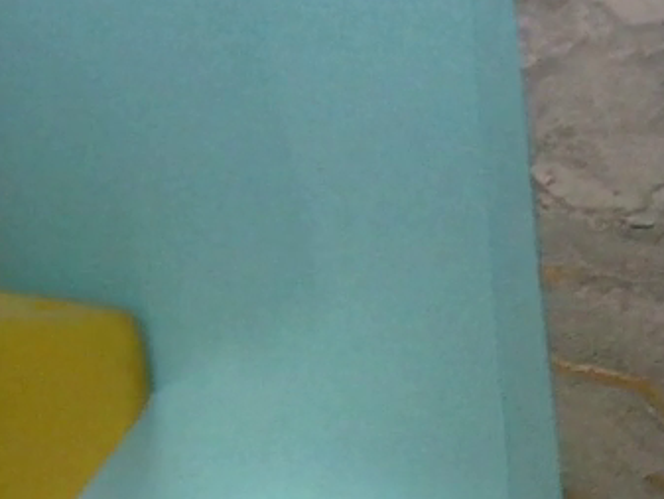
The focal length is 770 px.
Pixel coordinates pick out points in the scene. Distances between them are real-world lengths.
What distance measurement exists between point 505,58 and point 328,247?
1.48 inches

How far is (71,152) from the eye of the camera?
0.151 meters

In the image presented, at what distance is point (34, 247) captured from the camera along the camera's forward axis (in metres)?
0.166

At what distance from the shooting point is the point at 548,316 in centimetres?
9.4

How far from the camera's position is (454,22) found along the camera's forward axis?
0.096 metres

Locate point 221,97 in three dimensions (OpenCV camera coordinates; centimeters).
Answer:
(-1.8, -2.4, 12.3)

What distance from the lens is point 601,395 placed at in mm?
91

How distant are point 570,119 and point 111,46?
8.5 centimetres

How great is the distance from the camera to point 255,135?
0.120m

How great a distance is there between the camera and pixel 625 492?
0.091m

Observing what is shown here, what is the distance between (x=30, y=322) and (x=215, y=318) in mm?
42

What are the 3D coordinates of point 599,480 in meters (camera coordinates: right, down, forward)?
(0.033, 0.028, 0.093)

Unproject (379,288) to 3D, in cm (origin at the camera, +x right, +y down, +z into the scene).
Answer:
(0.7, 0.6, 11.0)

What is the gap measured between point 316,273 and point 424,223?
2.1 centimetres

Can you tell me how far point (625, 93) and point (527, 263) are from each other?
0.074 feet

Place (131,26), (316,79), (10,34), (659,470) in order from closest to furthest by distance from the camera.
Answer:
(659,470) → (316,79) → (131,26) → (10,34)

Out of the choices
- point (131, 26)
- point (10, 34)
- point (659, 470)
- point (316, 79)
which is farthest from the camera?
point (10, 34)

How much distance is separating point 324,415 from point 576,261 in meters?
0.049

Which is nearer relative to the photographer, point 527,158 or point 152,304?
point 527,158

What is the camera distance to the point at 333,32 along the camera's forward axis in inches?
4.21

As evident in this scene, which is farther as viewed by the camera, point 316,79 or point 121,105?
point 121,105

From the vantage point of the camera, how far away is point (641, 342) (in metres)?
0.087

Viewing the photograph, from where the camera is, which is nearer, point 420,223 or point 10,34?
point 420,223
